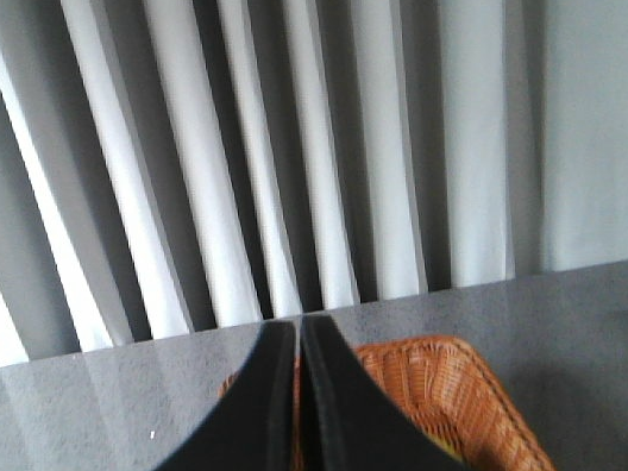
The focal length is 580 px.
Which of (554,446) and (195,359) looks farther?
(195,359)

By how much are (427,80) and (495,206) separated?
18.5 cm

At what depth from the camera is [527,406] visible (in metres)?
0.58

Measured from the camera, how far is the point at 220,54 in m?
0.69

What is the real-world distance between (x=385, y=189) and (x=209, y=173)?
8.76 inches

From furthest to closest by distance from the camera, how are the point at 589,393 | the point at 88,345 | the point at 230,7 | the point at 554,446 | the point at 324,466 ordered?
the point at 88,345, the point at 230,7, the point at 589,393, the point at 554,446, the point at 324,466

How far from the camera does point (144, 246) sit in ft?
2.42

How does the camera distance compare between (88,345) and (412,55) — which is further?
(88,345)

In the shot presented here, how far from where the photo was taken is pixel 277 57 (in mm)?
692

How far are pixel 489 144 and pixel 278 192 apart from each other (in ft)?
0.88

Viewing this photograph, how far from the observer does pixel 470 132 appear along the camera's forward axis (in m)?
0.72

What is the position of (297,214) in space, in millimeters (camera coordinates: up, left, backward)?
(28, 21, -770)

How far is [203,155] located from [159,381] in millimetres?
274

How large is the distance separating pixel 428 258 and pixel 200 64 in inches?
15.74

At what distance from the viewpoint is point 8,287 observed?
0.74m

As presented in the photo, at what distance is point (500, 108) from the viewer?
695 mm

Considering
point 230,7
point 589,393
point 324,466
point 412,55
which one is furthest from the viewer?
point 412,55

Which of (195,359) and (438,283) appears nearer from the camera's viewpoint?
(195,359)

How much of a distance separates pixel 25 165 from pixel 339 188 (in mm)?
393

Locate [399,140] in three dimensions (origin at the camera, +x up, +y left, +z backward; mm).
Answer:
(116, -104, -708)

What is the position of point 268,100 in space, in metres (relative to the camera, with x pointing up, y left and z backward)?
(0.163, 0.055, -0.698)

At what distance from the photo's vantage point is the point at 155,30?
64.9 cm

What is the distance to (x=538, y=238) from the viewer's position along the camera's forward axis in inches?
32.36
